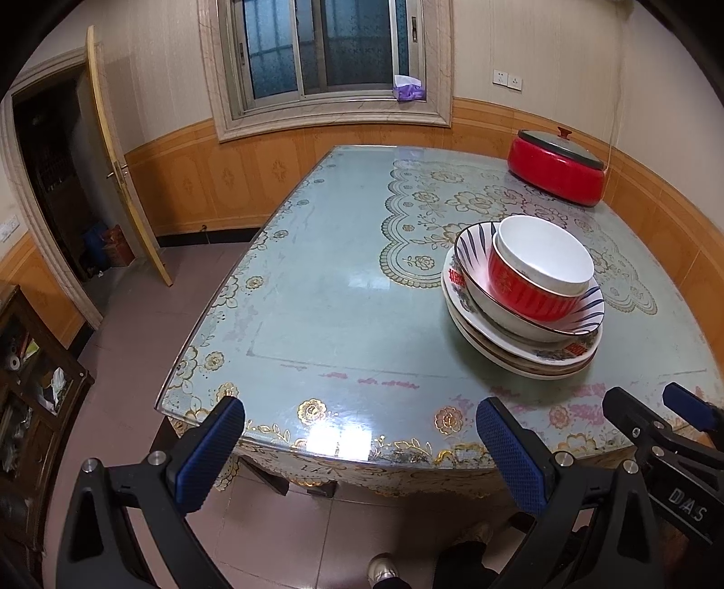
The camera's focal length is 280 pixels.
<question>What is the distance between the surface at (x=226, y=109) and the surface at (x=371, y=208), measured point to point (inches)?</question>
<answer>59.4in</answer>
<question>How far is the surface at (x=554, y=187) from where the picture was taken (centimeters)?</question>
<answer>53.9cm</answer>
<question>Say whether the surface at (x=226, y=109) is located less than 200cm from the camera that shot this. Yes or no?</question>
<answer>yes</answer>
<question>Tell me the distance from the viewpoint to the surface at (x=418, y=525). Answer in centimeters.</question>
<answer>74.7cm</answer>
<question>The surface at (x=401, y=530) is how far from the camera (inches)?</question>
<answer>29.1in</answer>
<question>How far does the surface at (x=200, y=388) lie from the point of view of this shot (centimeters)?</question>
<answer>25.0cm</answer>
